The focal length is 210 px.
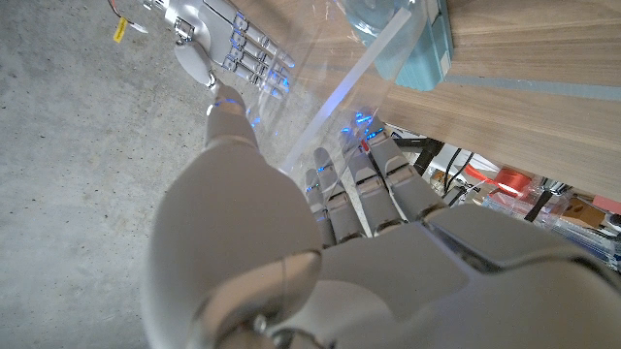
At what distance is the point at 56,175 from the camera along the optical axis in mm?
631

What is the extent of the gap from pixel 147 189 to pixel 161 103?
0.941 ft

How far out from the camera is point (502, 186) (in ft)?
2.21

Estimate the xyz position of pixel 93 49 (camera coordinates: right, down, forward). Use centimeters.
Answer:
(-57.7, -33.0, 56.9)

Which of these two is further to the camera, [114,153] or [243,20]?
[114,153]

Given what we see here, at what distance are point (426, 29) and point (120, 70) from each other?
0.79 meters

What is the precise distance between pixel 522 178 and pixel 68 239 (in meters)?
1.43

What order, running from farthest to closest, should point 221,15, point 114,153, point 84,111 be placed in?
point 114,153, point 84,111, point 221,15

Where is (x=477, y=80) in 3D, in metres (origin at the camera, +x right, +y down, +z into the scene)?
(0.201, -0.116, 0.260)

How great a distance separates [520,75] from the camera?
21.6 cm

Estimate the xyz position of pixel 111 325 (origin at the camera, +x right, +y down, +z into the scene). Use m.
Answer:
(-0.835, 0.537, 0.896)

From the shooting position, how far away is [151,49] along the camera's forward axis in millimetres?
627

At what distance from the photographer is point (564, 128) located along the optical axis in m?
0.25

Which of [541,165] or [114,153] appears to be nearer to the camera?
[541,165]

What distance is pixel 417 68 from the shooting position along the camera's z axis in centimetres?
21.6

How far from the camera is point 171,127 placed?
2.380ft

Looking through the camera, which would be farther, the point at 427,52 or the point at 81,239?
the point at 81,239

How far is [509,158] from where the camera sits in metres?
0.40

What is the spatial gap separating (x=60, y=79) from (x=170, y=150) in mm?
288

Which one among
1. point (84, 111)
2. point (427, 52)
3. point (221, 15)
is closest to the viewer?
point (427, 52)

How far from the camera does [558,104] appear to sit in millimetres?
222

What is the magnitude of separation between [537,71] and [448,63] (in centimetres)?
7.4

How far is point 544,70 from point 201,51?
430mm
